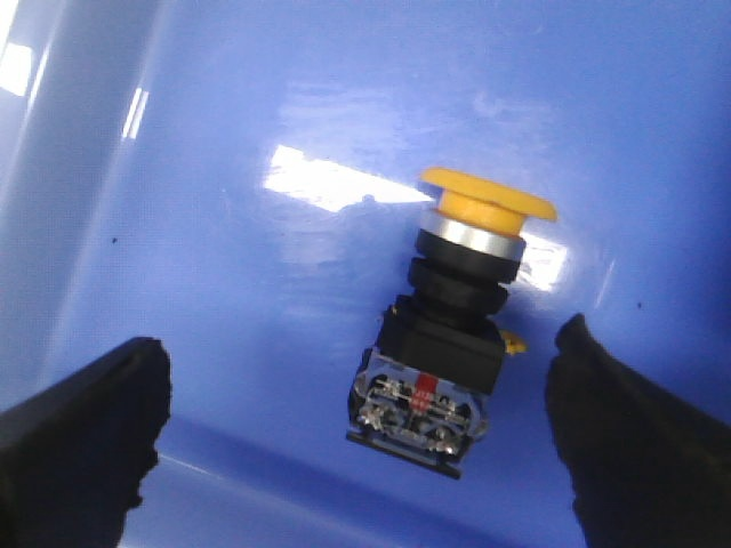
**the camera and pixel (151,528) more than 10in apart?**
nope

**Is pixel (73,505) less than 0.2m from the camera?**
yep

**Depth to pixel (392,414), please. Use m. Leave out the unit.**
0.151

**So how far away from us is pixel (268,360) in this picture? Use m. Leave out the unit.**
0.184

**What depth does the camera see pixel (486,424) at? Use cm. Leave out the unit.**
15.0

